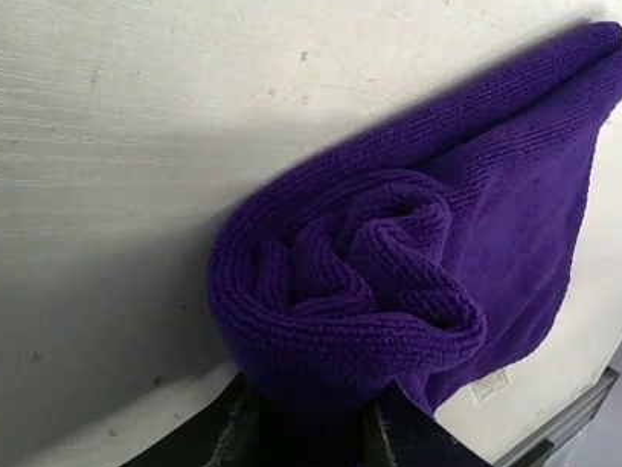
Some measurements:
Can you tell me which is farther away, pixel [480, 144] or pixel [296, 244]? Answer in a sentence.

Out of pixel [480, 144] and pixel [296, 244], the one further from the camera is pixel [480, 144].

Assess if pixel [291, 90] is at a larger distance from the camera than pixel [564, 63].

no

Which is nearer to us in this shot, pixel [392, 72] or pixel [584, 69]? Answer in a sentence.

In this photo, of pixel [392, 72] and pixel [584, 69], the one closer to the camera is pixel [392, 72].

What's the z-distance of pixel [101, 425] from the camera (millimeters)? Roughly is fine. Answer in a sentence.

The camera is separated from pixel [101, 425] by 136 millimeters.

